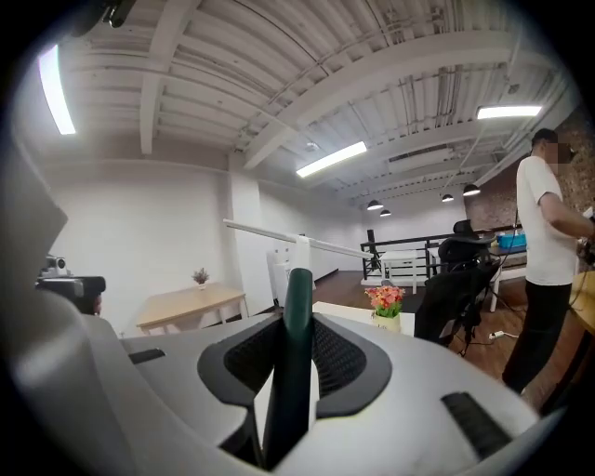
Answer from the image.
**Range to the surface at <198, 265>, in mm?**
1795 mm

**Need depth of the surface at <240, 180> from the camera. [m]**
2.167 m

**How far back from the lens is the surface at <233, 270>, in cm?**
220.1 cm

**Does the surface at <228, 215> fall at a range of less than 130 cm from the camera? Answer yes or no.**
No

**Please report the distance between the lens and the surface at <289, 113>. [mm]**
1404 mm

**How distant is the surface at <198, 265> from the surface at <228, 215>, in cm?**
92.9 cm

